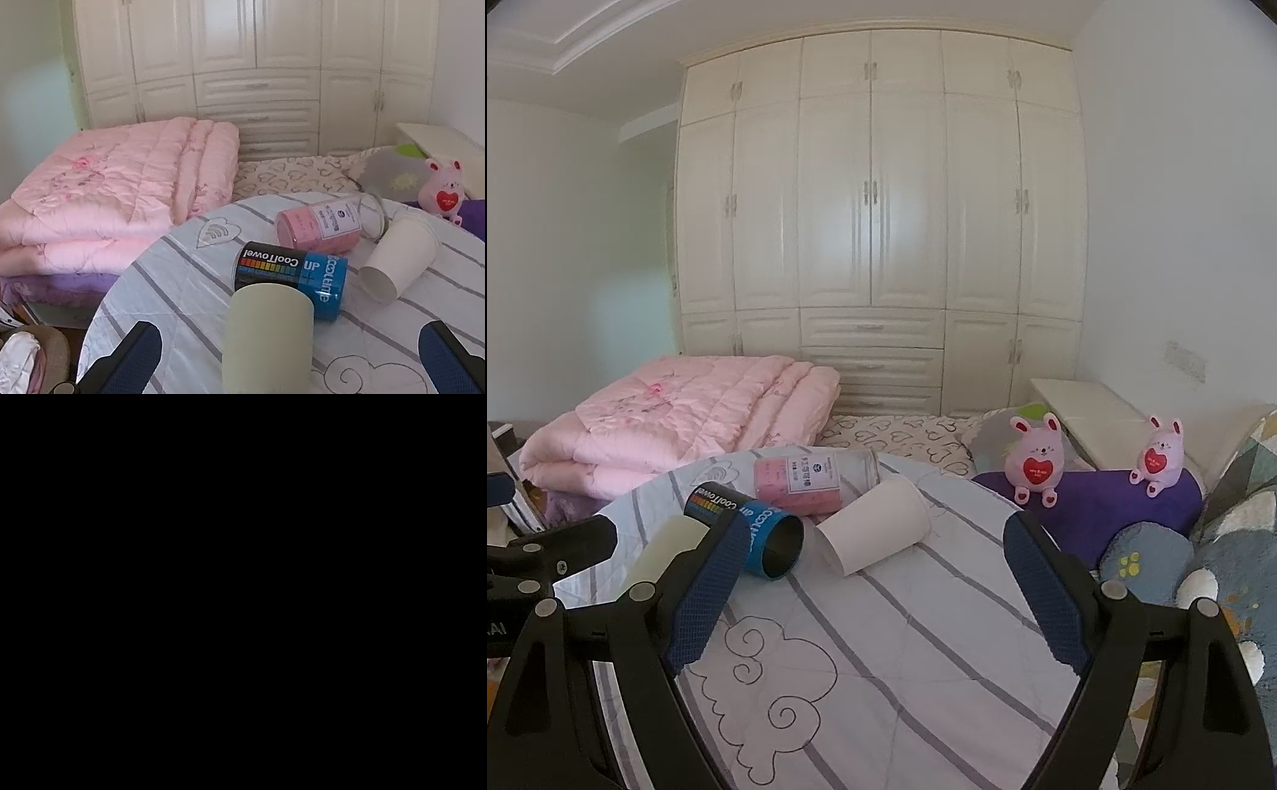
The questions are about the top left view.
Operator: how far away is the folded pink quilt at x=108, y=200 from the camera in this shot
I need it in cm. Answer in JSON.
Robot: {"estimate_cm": 88.1}
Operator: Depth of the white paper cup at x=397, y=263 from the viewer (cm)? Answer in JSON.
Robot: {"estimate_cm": 28.4}
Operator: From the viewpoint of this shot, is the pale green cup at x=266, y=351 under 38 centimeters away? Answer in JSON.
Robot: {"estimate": true}
